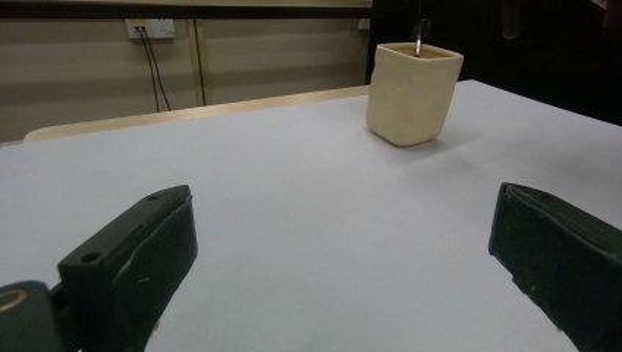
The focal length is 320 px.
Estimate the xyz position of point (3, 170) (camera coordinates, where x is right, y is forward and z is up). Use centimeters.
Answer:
(-29.8, 30.6, 0.5)

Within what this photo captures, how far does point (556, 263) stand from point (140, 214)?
0.096 metres

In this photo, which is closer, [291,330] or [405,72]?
[291,330]

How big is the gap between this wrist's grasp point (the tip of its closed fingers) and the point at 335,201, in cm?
18.4

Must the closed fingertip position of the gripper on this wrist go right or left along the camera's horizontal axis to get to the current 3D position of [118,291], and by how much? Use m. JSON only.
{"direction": "left", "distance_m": 0.045}

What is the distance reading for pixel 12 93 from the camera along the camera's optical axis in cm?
112.6

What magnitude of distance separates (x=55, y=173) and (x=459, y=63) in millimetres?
440

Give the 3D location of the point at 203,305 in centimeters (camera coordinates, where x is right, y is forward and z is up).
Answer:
(-6.8, 19.8, -8.1)

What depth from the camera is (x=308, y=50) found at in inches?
65.82

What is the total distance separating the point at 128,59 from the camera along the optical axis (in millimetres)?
1264

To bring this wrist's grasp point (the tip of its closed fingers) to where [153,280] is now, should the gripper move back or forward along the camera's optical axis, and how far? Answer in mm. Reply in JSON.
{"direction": "back", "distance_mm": 45}

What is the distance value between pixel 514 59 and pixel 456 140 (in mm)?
671

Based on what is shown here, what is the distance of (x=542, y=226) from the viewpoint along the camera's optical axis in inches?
3.02

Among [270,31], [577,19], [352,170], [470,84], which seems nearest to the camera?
[352,170]

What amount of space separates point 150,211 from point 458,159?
37.7cm

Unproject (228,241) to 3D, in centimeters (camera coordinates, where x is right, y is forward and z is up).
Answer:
(-6.4, 24.6, -5.0)

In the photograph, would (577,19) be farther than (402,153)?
Yes

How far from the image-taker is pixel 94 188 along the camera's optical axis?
11.47 inches

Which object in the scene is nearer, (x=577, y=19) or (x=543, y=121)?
(x=543, y=121)

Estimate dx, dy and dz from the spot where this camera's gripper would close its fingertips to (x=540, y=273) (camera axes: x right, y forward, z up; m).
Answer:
(0.047, -0.036, -0.016)

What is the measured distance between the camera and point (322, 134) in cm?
41.5

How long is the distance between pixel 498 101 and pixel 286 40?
1233mm

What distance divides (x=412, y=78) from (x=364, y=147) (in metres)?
0.096

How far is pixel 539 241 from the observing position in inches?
3.06

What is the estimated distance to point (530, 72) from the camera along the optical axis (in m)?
0.868

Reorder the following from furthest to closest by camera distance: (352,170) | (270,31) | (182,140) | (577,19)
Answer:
1. (270,31)
2. (577,19)
3. (182,140)
4. (352,170)

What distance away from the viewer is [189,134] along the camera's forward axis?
0.394 metres
